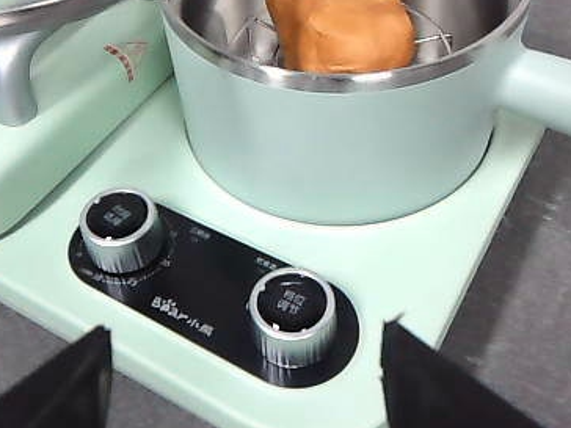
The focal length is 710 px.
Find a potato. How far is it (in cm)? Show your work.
Position in the image: (338, 10)
Edge pixels: (267, 7), (407, 7)
Size in pixels = 407 - 267 = 140 px
Real size ≈ 6.1 cm
Distance = focal length * real size / size in pixels = 710 * 6.1 / 140 = 30.9 cm
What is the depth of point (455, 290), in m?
0.29
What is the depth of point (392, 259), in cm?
30.2
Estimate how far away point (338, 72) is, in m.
0.28
